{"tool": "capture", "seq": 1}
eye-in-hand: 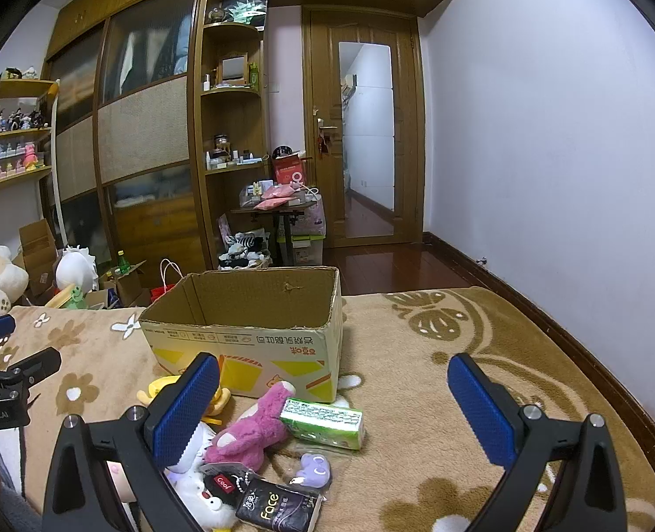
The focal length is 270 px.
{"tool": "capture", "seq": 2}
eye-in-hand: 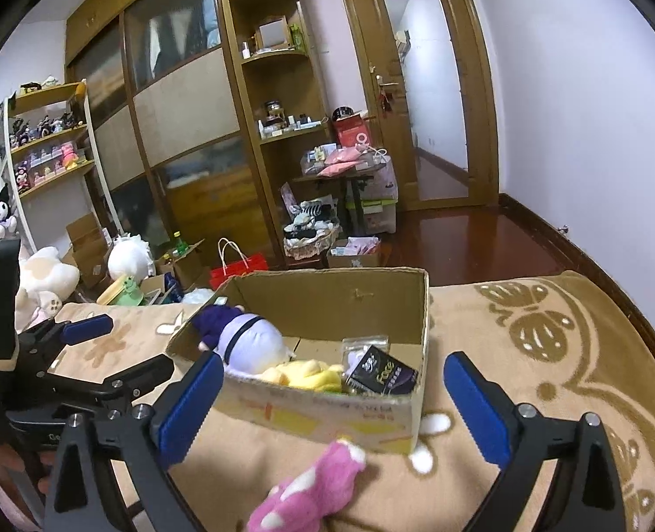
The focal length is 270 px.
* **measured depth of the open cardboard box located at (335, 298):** 1.0 feet
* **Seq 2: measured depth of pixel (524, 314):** 1.0 feet
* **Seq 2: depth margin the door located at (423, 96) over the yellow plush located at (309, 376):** 4.2 feet
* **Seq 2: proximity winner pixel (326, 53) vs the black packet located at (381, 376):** The black packet located at (381, 376)
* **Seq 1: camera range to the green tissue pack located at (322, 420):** 0.7 feet
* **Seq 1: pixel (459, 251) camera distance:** 5.6 feet
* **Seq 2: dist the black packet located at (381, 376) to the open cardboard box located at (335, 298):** 0.3 feet
